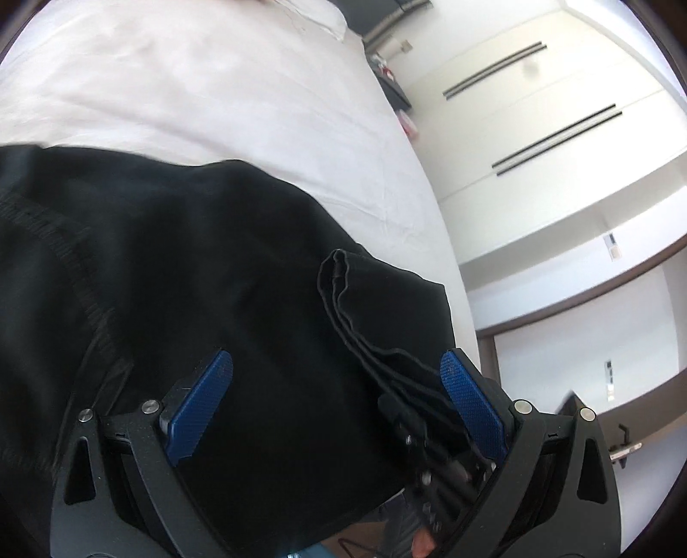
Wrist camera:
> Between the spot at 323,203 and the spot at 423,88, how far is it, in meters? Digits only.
2.002
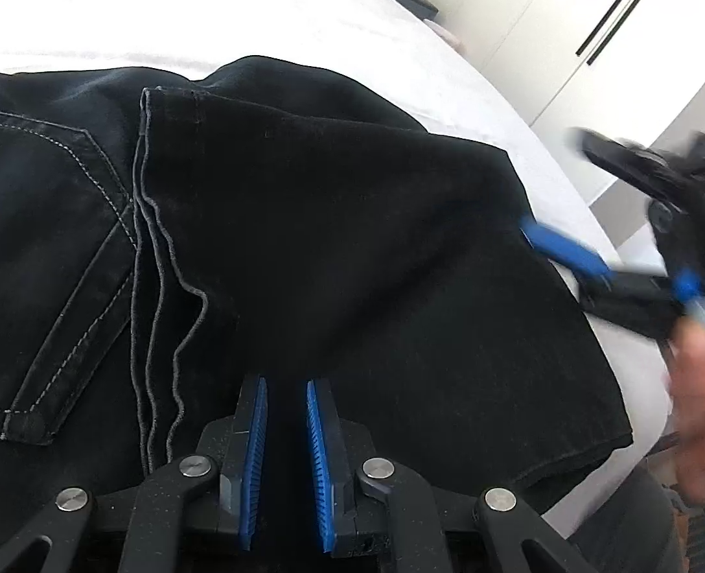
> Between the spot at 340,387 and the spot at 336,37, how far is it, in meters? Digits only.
0.417
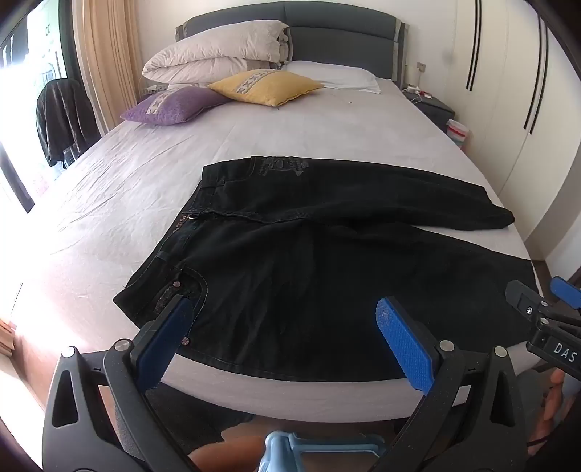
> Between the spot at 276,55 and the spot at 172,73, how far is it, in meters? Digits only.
0.693
